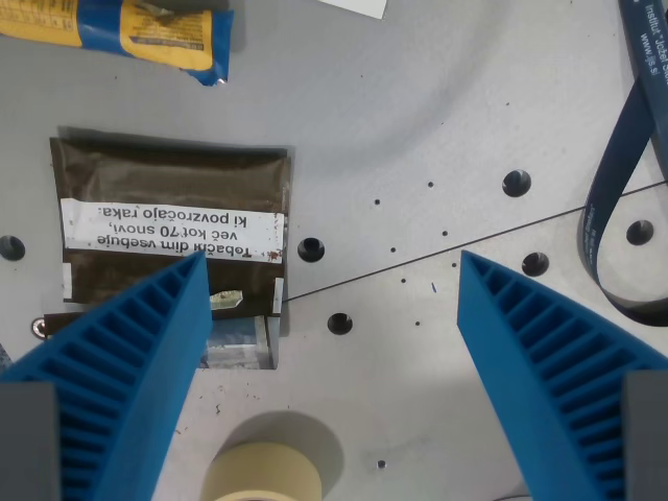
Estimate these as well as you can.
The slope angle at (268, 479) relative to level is 85°.
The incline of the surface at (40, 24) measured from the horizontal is 22°.
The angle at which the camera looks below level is 66°.
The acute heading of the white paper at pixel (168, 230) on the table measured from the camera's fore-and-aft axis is 84°.
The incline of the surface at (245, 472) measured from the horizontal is 86°.
